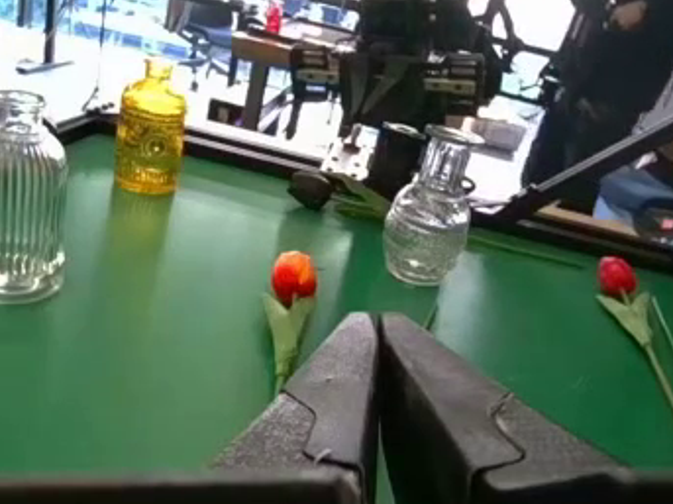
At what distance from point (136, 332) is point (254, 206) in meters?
0.27

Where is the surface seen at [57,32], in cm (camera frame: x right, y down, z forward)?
(-190.5, -149.9, 422.1)

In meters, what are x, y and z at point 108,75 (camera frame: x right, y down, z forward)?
(-1.541, -1.192, 4.205)

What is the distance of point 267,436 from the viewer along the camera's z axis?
0.07 meters

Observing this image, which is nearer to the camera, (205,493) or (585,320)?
(205,493)

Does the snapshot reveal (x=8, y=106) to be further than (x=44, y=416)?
Yes

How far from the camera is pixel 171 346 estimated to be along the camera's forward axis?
1.299 ft

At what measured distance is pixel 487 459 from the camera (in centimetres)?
6.1

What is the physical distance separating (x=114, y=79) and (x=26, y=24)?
98.1 cm

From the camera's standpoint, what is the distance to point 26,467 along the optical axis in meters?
0.28

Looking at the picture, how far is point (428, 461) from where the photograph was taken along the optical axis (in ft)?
0.24

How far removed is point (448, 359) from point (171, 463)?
0.849 feet

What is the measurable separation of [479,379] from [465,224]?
488mm

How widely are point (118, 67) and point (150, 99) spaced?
13.130ft

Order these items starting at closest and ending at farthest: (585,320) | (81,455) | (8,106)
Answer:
(81,455) < (8,106) < (585,320)

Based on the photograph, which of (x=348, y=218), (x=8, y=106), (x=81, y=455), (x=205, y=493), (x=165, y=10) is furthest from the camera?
(x=165, y=10)

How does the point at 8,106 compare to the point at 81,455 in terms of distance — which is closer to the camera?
the point at 81,455

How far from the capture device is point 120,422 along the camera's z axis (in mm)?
325

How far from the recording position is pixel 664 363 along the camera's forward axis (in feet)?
1.76

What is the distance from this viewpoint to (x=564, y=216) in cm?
81.6

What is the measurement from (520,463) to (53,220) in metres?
0.40

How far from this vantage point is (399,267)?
565 mm

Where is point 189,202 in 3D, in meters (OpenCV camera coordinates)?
(-0.144, -0.048, 0.616)
